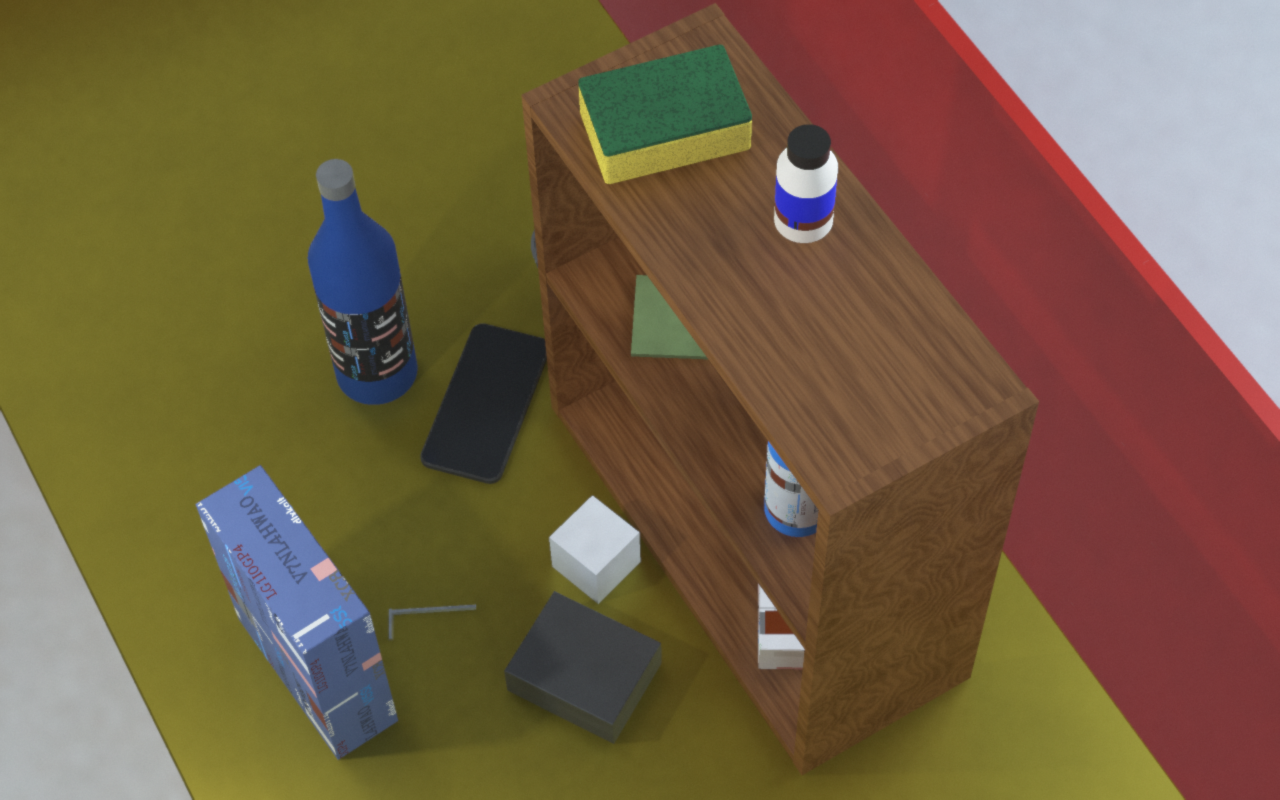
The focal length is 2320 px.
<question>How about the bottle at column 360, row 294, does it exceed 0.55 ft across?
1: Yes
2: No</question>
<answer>2</answer>
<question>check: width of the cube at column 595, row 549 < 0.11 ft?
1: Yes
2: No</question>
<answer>2</answer>
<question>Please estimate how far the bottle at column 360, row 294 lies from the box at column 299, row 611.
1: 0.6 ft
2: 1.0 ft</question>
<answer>2</answer>
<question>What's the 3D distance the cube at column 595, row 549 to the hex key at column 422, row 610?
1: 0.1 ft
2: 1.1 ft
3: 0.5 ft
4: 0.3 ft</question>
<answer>3</answer>
